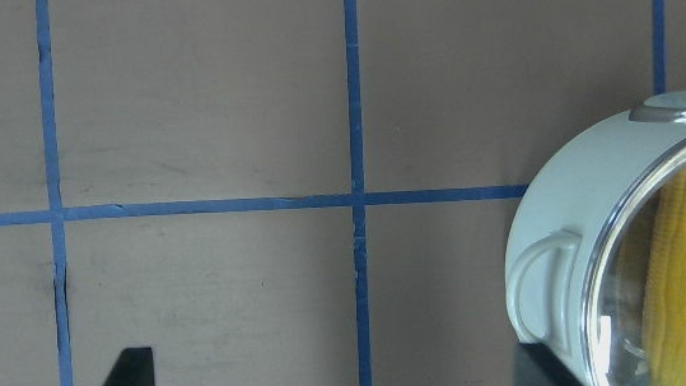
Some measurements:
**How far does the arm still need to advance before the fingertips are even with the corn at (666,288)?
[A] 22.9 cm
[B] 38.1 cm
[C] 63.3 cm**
[A] 22.9 cm

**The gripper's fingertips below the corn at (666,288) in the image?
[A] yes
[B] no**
[A] yes

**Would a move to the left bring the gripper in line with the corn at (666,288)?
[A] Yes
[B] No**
[B] No

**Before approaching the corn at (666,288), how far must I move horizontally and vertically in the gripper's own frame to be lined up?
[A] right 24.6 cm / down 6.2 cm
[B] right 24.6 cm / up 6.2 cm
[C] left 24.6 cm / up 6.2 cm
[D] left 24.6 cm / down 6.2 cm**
[A] right 24.6 cm / down 6.2 cm

